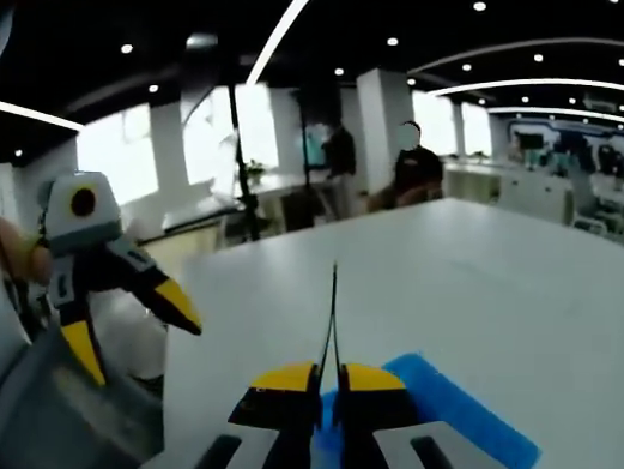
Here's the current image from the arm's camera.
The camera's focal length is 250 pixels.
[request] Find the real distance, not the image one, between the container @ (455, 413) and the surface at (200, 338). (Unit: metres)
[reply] They're about 0.359 metres apart.
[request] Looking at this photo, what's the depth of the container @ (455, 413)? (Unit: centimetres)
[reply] Maybe 15.4 centimetres.
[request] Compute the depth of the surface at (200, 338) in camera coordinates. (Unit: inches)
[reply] I'd estimate 13.8 inches.
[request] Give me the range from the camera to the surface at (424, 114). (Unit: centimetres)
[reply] 433.2 centimetres.
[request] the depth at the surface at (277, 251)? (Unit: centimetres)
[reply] 68.4 centimetres or so.
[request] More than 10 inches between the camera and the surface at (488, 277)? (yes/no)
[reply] yes
